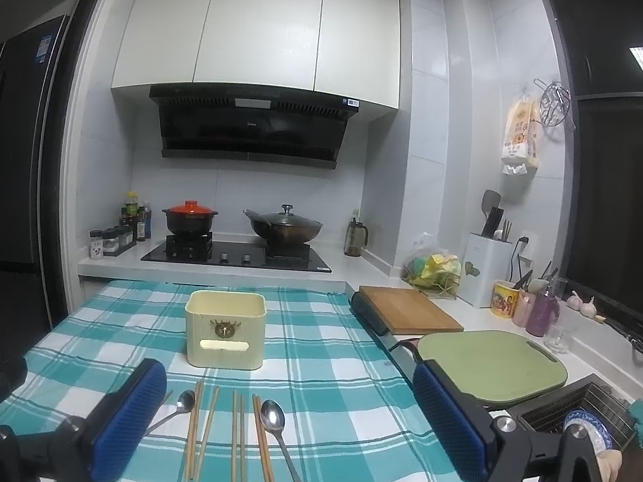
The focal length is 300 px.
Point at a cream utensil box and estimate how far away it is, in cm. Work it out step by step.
Position in the image: (224, 322)
Opposite edges: (186, 327), (264, 332)
Size in the image = √((264 − 186)² + (332 − 327)²) = 78 px
Physical size ≈ 15.7 cm
Distance from the camera = focal length × physical size / size in the image = 300 × 15.7 / 78 = 60.4 cm
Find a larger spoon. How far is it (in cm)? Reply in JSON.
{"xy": [273, 419], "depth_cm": 44.1}
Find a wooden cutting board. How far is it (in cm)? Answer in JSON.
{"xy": [405, 311], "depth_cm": 77.2}
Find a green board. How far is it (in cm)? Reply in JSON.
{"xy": [502, 368], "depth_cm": 50.3}
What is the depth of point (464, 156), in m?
0.953
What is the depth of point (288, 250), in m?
1.291
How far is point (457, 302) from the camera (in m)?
0.949
